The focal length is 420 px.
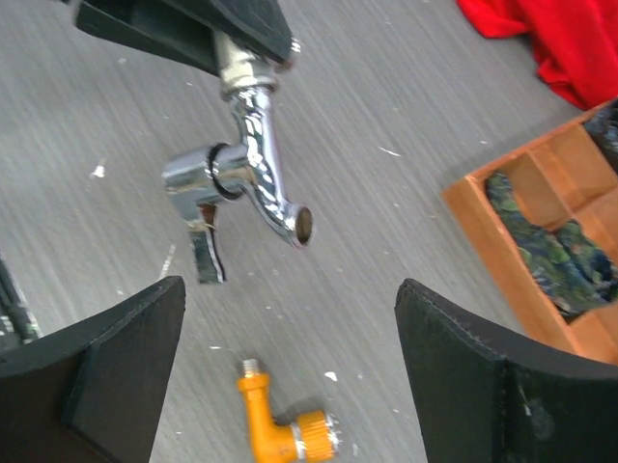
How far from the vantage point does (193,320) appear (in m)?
0.356

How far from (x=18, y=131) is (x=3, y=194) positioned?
6.1cm

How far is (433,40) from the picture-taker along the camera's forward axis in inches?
20.47

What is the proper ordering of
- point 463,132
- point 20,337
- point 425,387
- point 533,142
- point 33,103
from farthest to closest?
point 463,132 > point 533,142 > point 33,103 > point 20,337 > point 425,387

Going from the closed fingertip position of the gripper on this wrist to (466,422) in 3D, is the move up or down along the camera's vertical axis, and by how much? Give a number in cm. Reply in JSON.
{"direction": "down", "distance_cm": 2.2}

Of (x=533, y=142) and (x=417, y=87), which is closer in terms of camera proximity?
(x=533, y=142)

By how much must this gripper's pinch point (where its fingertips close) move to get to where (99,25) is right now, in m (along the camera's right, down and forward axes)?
(-0.078, -0.105, 0.020)

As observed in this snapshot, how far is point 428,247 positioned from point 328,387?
174 mm

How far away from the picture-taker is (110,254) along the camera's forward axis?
0.354m

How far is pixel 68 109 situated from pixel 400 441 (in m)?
0.429

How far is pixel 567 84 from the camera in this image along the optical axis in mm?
536

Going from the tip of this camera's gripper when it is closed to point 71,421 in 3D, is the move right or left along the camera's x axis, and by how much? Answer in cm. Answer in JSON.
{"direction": "left", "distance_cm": 3.6}

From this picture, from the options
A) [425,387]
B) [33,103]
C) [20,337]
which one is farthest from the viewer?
[33,103]

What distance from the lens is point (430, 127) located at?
1.575 ft

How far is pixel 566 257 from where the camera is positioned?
0.384 meters

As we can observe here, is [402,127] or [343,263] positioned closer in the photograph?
[343,263]

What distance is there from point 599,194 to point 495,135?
0.131m

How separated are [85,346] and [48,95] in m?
0.387

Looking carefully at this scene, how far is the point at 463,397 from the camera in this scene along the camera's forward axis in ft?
0.302

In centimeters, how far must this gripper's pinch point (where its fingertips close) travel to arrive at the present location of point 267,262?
24.0

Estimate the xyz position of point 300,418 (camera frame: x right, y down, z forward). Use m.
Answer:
(-0.007, 0.152, 0.337)

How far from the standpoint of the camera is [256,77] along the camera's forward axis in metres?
0.172

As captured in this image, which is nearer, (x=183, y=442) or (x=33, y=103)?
(x=183, y=442)

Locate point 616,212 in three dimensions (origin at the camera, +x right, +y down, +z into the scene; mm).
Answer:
(341, -21, 471)

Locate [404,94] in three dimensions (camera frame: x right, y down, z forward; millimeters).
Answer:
(109, -158, 484)

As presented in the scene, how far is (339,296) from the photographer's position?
395 millimetres

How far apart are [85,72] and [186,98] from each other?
0.321ft
